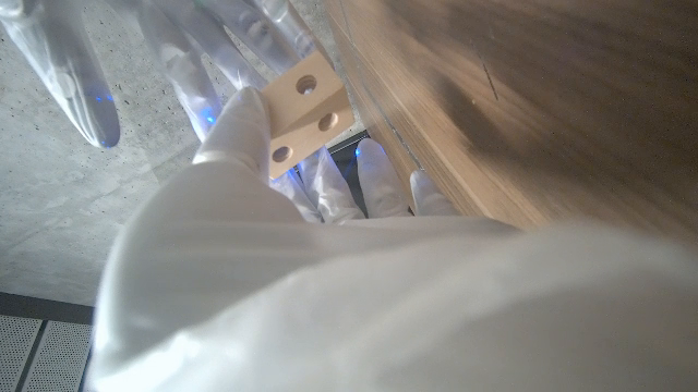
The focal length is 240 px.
Comparing the spot at (262, 138) with the block @ (303, 105), the object at greater depth is the block @ (303, 105).
As for the spot at (84, 197) and the spot at (570, 125), the farther away is the spot at (84, 197).
Between the spot at (586, 145) and the spot at (131, 198), the lens is nearest to the spot at (586, 145).
In this image, the depth of the spot at (116, 61) is roughly 55.2 cm.
From the look of it, the spot at (62, 343) is 99.6 cm from the camera.
